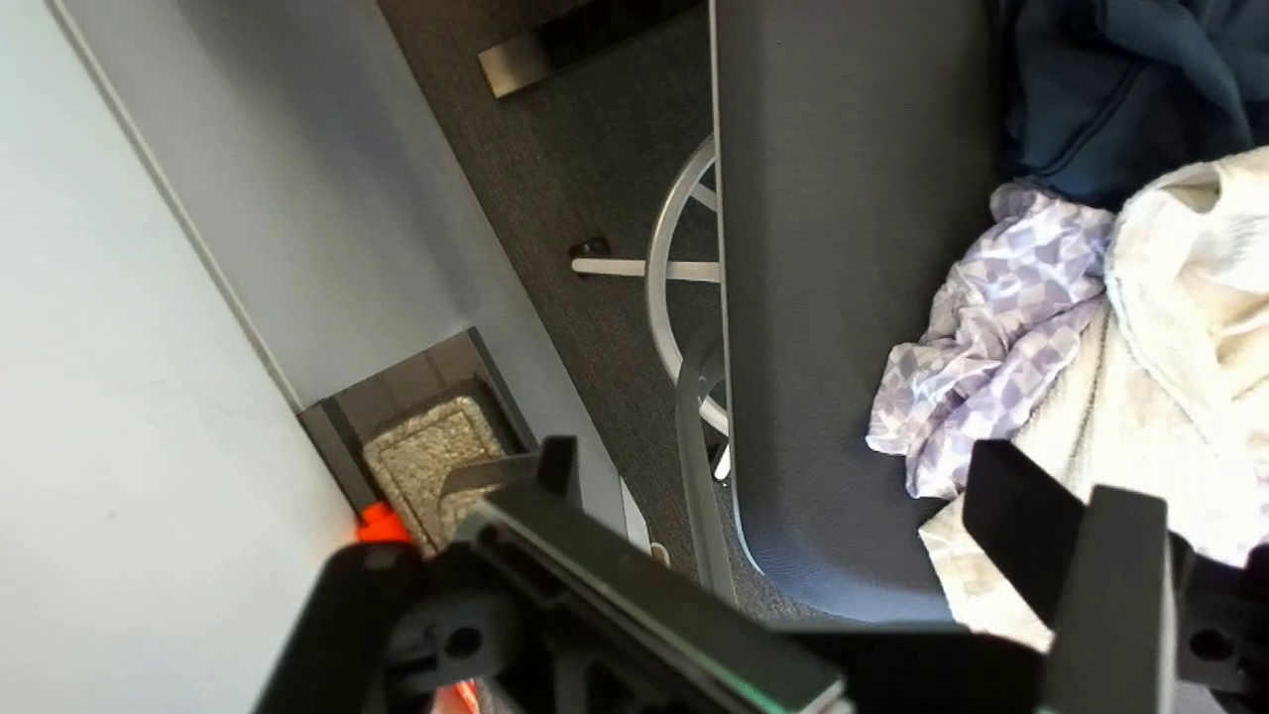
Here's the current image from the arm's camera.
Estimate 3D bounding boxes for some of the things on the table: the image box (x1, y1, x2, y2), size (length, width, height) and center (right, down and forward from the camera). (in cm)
1. purple patterned cloth: [866, 183, 1114, 500], [19.0, 8.4, 3.7], [21.3, -0.5, 44.4] cm

